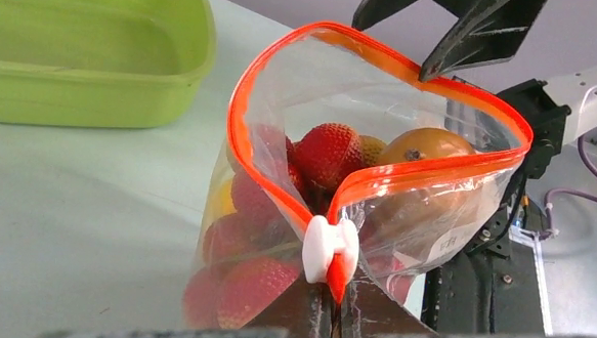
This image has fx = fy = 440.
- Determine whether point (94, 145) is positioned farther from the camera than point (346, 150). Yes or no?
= yes
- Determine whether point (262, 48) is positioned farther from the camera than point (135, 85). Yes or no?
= yes
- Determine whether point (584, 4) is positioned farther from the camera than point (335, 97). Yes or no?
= yes
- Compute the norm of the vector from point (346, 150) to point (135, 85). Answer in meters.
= 0.262
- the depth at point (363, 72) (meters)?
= 0.244
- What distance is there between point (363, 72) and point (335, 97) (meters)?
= 0.021
